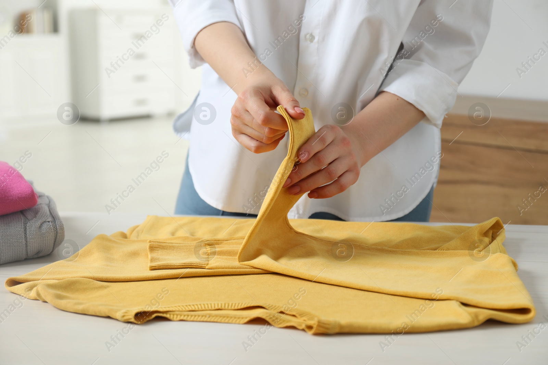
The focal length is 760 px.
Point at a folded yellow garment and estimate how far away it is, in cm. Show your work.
Location: (297, 263)
Endpoints: (9, 279), (515, 275)
Apparent span = √((515 − 9)² + (279 − 275)²) = 506 px
Physical span ≈ 59.2 cm
Depth = focal length × physical span ÷ apparent span = 760 × 59.2 ÷ 506 = 88.9 cm
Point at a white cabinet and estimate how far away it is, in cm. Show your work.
Location: (123, 62)
Endpoints: (104, 9), (140, 114)
Apparent span = √((140 − 104)² + (114 − 9)²) = 111 px
Physical span ≈ 67.1 cm
Depth = focal length × physical span ÷ apparent span = 760 × 67.1 ÷ 111 = 459.4 cm
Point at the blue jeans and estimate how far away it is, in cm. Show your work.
Location: (203, 208)
Endpoints: (177, 199), (429, 214)
Apparent span = √((429 − 177)² + (214 − 199)²) = 252 px
Physical span ≈ 39.6 cm
Depth = focal length × physical span ÷ apparent span = 760 × 39.6 ÷ 252 = 119.4 cm
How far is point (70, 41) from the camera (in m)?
4.588
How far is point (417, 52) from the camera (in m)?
1.129
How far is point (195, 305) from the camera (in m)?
0.818
